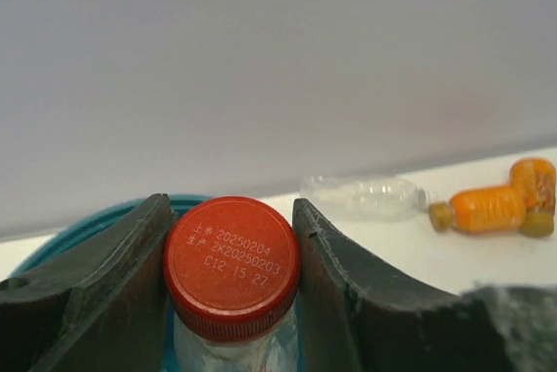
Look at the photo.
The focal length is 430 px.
(1) If you stood facing the lens, would the red-capped bottle at pixel <229, 259> be on your right compared to the crushed orange bottle at pixel <483, 210>?
Solution: yes
(2) Would the crushed orange bottle at pixel <483, 210> have to shift left in the image to move horizontally toward the red-capped bottle at pixel <229, 259>?
Solution: yes
(3) If you moved straight from the lens to each object at the same pace, which trip, to the red-capped bottle at pixel <229, 259> or the crushed orange bottle at pixel <483, 210>, would be slower?
Solution: the crushed orange bottle
